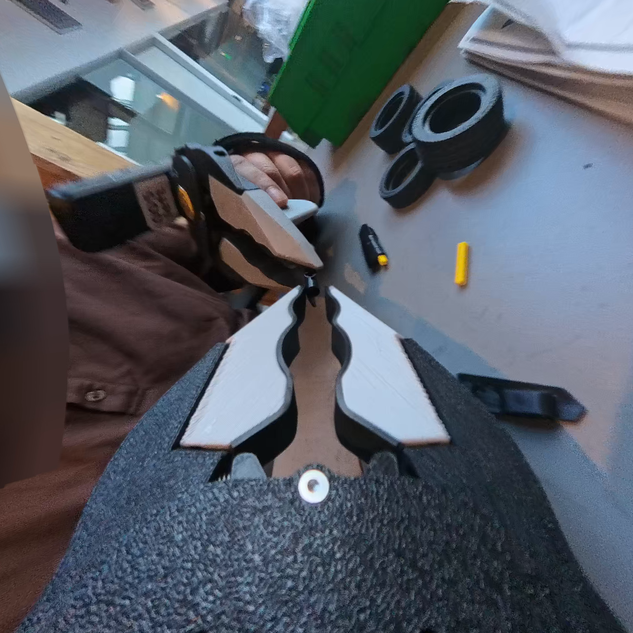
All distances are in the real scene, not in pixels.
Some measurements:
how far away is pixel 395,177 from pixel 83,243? 224 millimeters
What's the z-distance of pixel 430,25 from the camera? 258 millimeters
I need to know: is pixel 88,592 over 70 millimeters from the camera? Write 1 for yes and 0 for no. 0
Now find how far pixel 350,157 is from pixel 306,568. 353 millimeters
